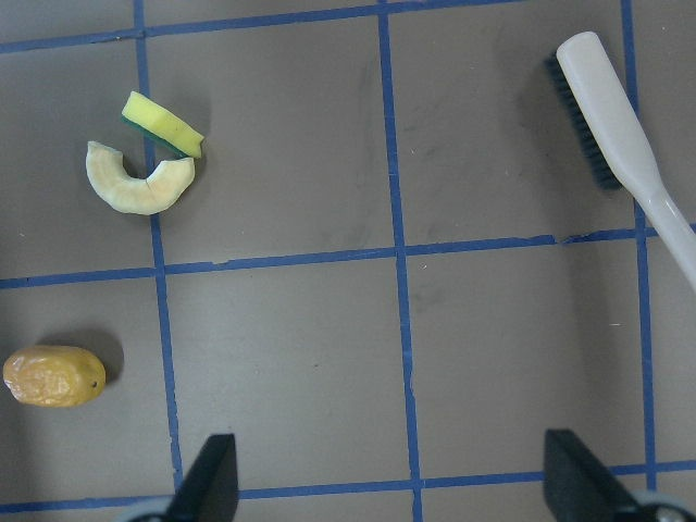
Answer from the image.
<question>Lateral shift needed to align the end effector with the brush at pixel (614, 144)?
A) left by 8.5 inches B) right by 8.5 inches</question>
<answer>B) right by 8.5 inches</answer>
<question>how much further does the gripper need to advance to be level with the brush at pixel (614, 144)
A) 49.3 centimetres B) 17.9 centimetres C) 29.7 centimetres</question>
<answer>C) 29.7 centimetres</answer>
